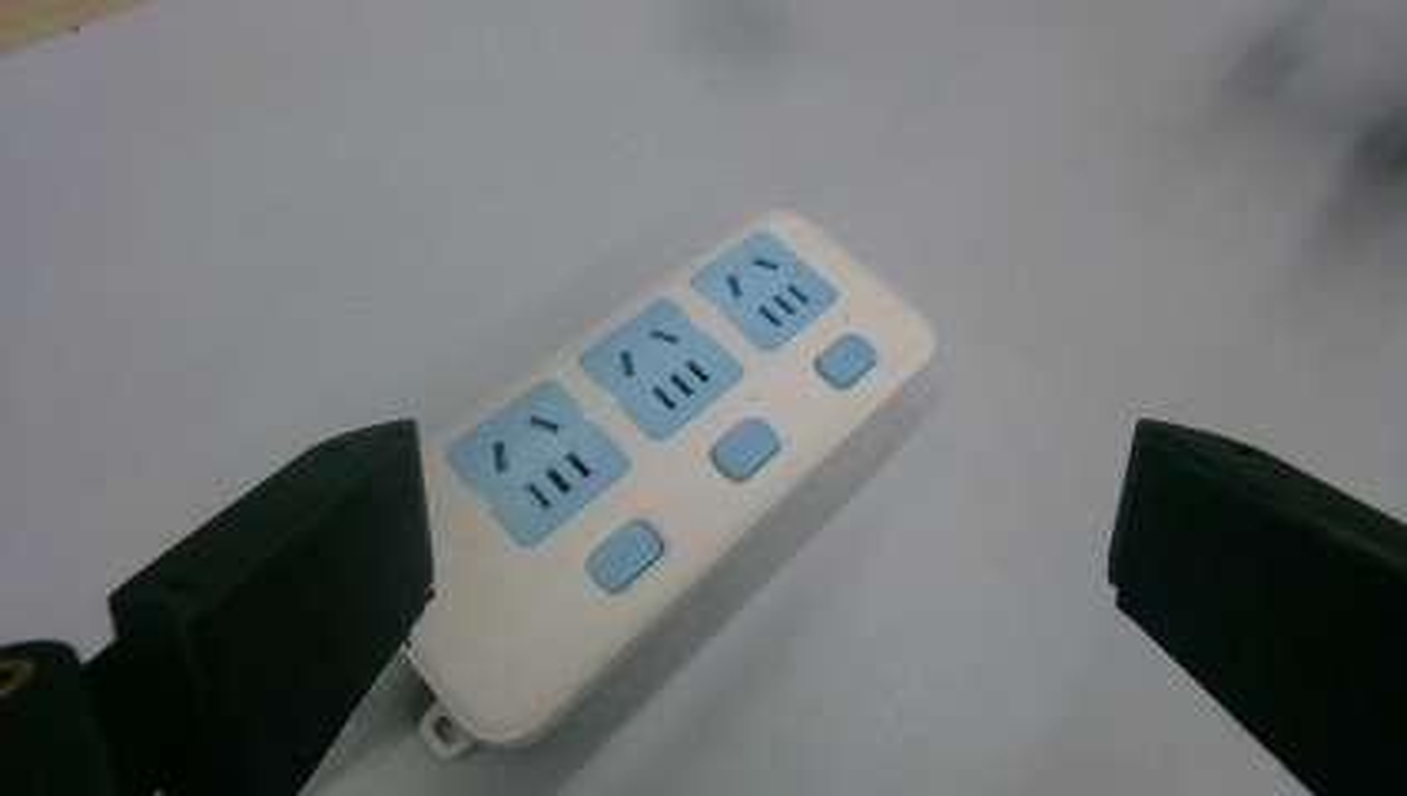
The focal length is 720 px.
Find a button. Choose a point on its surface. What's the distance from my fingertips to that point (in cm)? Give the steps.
Where the fingertips would meet: pixel (765, 446), depth ≈ 11.4 cm
Button: pixel (748, 442), depth ≈ 19.1 cm
Forward = object depth − fingertip depth = 19.1 − 11.4 = 7.7 cm
Right of the fingertips ≈ 0.2 cm
Down from the fingertips ≈ 0.4 cm
Distance = √(forward² + right² + down²) = √(7.7² + 0.2² + 0.4²) = 7.7 cm
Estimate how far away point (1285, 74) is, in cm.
35.3
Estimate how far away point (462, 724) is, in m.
0.157
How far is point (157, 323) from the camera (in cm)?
22.3
